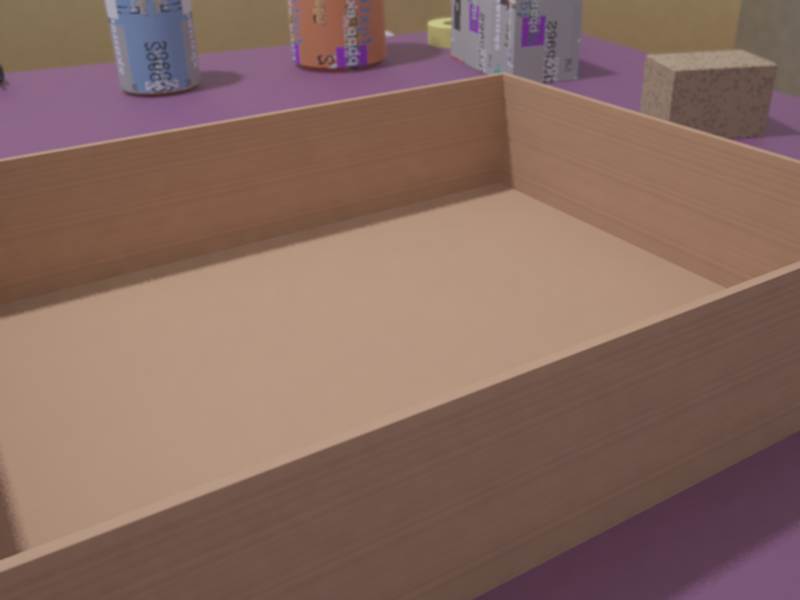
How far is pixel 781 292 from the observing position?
233 mm

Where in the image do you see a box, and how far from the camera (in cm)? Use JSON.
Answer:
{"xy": [710, 91], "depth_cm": 52.9}

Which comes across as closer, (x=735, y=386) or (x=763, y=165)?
(x=735, y=386)

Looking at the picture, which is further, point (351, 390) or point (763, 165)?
point (763, 165)

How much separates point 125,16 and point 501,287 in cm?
44.4

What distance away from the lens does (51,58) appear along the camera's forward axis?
12.319ft

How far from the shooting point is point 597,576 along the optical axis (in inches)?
8.62

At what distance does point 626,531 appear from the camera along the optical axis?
9.18 inches

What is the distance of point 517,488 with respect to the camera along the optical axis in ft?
0.67

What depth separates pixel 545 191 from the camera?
442 mm

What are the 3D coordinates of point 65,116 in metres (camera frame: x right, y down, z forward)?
(-0.256, -0.140, 0.635)

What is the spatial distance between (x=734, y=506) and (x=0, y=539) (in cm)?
20.9

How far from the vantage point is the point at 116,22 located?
2.153 feet

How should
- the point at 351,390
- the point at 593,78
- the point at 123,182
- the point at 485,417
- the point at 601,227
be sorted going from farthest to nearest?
the point at 593,78 → the point at 601,227 → the point at 123,182 → the point at 351,390 → the point at 485,417

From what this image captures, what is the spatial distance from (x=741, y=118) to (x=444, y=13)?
146.53 inches

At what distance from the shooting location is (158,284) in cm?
37.1

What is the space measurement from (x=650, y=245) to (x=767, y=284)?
16.1cm

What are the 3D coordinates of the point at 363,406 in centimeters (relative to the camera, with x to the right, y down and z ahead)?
(-1.3, 3.6, 28.4)
